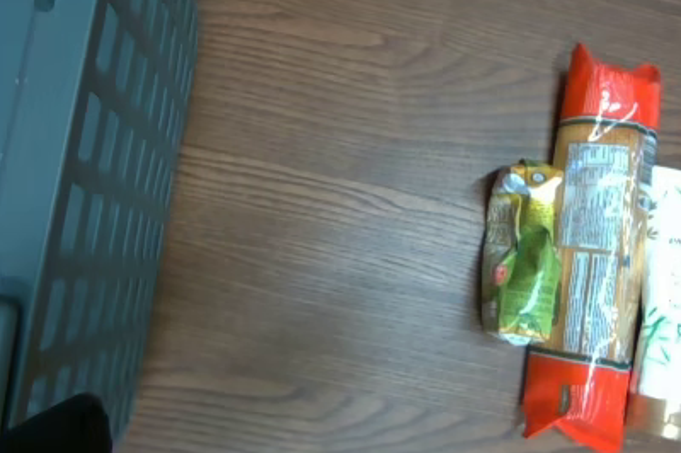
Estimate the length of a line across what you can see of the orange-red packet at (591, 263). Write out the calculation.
Actual size ≈ 28.1 cm
Opposite edges: (570, 436), (616, 68)
Size in pixels = sqrt((616 - 570)^2 + (436 - 68)^2) = 371 px
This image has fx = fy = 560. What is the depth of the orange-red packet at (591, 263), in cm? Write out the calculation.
Depth = focal length * actual size / size in pixels = 560 * 28.1 / 371 = 42.4 cm
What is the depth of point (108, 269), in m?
0.256
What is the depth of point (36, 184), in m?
0.169
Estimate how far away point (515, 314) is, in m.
0.384
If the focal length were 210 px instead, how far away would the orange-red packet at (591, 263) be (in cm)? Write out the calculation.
Depth = focal length * actual size / size in pixels = 210 * 28.1 / 371 = 15.9 cm
